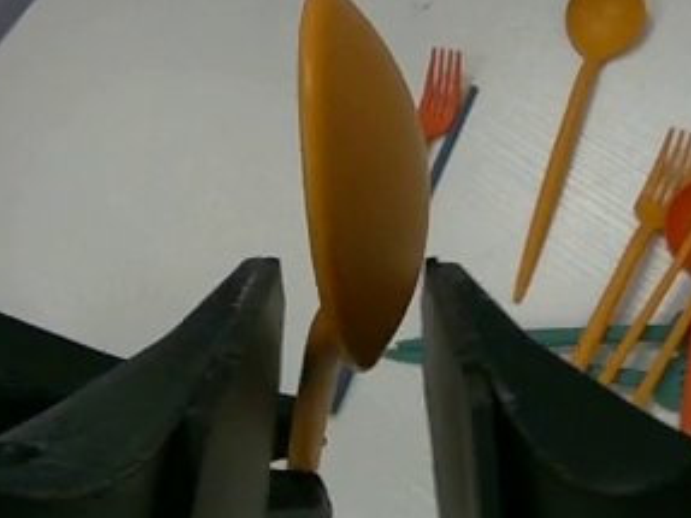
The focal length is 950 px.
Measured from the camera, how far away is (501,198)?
48.1 centimetres

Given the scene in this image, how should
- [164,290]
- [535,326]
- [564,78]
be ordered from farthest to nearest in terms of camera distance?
[164,290] → [564,78] → [535,326]

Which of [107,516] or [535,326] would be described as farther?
[535,326]

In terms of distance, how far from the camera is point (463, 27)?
0.522 meters

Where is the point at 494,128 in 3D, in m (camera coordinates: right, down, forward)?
(0.078, -0.069, 0.495)

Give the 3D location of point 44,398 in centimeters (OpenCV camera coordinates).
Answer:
(-4.8, 2.2, 15.5)

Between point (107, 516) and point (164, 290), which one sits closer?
point (107, 516)

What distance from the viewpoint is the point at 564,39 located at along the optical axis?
1.619 feet

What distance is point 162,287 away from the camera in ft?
1.813

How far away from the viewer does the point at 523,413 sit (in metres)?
0.086

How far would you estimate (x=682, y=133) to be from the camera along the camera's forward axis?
0.452 meters

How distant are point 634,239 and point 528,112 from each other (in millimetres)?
93

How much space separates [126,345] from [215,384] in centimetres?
47.1

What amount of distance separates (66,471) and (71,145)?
578 mm

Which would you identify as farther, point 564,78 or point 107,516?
point 564,78

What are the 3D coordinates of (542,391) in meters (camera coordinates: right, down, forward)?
(0.019, 0.012, 0.092)

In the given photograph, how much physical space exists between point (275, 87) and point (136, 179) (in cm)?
10.5

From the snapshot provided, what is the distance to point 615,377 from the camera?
0.425 m

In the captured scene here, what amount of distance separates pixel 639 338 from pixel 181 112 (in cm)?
31.1

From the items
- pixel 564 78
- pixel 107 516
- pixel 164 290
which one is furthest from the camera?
pixel 164 290

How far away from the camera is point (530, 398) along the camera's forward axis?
3.53 inches

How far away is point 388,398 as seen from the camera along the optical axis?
18.72 inches

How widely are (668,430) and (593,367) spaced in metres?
0.362
